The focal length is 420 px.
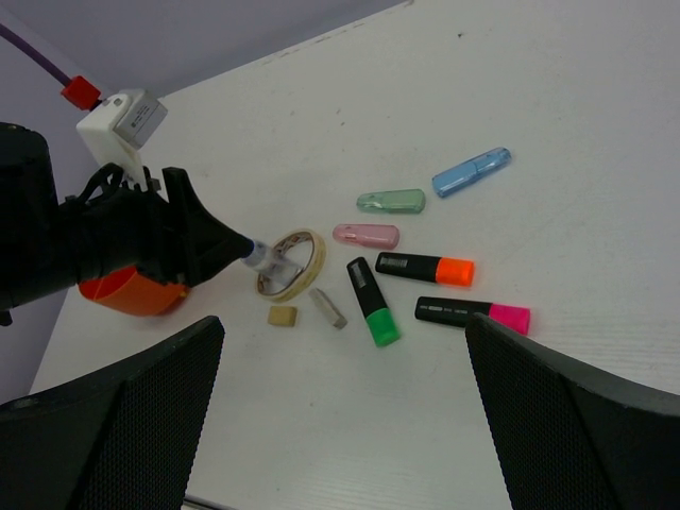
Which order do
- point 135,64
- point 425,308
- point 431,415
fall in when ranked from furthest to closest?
point 135,64
point 425,308
point 431,415

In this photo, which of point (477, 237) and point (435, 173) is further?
point (435, 173)

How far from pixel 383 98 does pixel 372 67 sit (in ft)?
0.226

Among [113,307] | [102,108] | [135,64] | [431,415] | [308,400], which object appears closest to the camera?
[102,108]

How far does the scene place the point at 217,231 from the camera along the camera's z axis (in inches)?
14.85

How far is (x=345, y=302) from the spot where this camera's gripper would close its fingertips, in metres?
0.323

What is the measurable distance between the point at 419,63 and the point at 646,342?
1.406 ft

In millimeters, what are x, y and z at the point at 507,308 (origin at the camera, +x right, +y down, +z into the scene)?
(141, 42, 369)

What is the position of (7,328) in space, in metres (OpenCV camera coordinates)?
(-0.603, 0.119, 0.731)

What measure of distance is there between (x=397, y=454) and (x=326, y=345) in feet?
0.444

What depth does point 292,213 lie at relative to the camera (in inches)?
22.31

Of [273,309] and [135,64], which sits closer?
[273,309]

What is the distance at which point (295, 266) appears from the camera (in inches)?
20.54

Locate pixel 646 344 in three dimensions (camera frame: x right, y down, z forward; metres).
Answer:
(0.232, 0.065, 0.322)

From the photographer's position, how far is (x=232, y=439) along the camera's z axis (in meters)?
0.475

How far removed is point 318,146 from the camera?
593 mm

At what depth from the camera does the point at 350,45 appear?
2.122ft

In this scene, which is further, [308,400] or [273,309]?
[273,309]

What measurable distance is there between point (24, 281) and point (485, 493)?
1.224 feet

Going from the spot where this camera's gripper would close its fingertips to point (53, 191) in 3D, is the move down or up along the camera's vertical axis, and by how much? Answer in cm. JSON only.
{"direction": "up", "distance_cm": 6.2}

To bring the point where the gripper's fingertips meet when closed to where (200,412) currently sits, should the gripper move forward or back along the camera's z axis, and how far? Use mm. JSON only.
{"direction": "back", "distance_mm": 25}

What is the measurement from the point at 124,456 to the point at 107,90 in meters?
1.071

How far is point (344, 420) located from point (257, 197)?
34.7cm

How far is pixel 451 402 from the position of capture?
0.376m

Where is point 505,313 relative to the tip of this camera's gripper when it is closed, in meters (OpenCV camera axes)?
(0.140, 0.028, 0.218)

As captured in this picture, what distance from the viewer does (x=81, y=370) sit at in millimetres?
664

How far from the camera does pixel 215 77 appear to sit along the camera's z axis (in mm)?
816
